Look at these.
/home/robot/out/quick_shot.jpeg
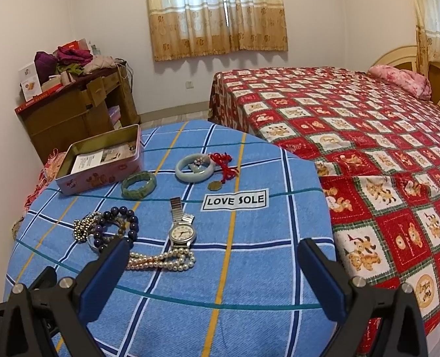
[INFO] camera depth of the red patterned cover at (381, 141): 15 inches
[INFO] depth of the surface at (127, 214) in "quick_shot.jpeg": 11 inches
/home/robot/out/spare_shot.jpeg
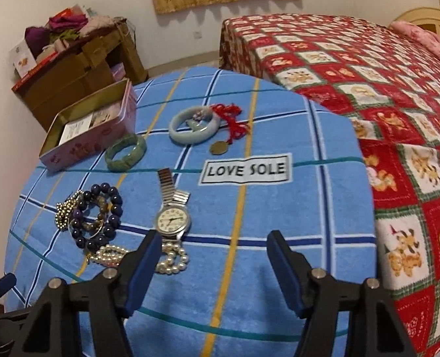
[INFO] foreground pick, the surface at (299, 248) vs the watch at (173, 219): The surface at (299, 248)
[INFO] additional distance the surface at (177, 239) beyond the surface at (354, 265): 2 inches
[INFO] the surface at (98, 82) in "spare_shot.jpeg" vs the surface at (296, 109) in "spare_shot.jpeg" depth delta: 30 inches
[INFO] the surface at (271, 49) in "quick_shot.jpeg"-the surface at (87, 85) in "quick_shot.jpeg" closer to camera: The surface at (87, 85) in "quick_shot.jpeg"
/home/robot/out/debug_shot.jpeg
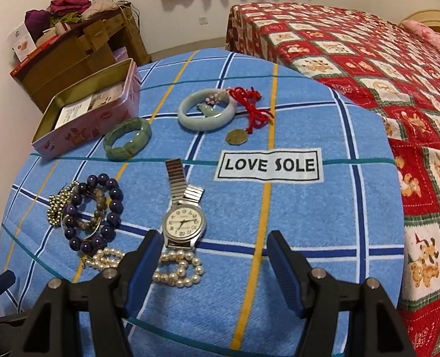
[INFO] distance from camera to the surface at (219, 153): 8 inches
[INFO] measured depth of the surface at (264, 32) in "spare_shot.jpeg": 23 inches
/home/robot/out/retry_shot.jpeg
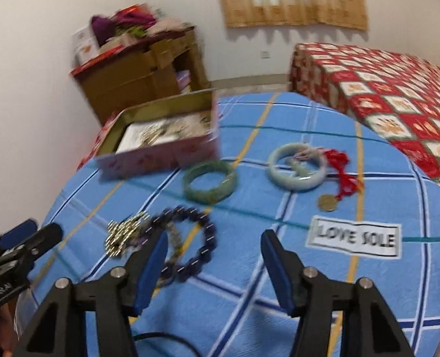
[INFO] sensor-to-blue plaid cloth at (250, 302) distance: 5 inches
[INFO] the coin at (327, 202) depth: 7 inches
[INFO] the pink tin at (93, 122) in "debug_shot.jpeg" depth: 9 inches
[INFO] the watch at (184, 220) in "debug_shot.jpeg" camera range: 6 inches
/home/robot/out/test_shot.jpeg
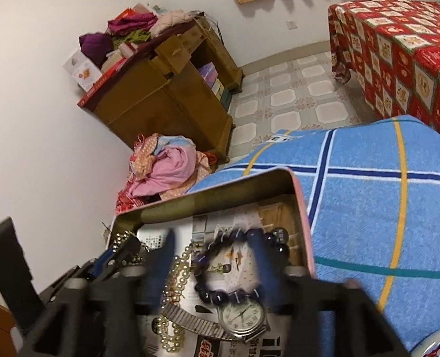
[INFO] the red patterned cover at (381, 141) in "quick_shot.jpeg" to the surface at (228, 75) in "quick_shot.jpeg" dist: 39 inches
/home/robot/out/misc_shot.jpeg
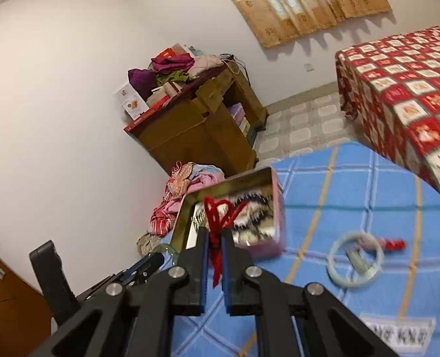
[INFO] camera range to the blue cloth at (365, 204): 9 inches
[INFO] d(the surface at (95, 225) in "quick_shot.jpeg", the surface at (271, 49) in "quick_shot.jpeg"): 93 inches
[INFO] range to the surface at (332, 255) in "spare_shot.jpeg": 5 inches
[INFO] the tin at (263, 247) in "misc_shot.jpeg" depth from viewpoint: 10 inches
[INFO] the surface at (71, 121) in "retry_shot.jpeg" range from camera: 40 inches
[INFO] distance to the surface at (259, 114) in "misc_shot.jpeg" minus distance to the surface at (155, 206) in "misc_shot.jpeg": 21 inches
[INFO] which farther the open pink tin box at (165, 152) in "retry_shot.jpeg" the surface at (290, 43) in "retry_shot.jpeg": The surface at (290, 43) in "retry_shot.jpeg"
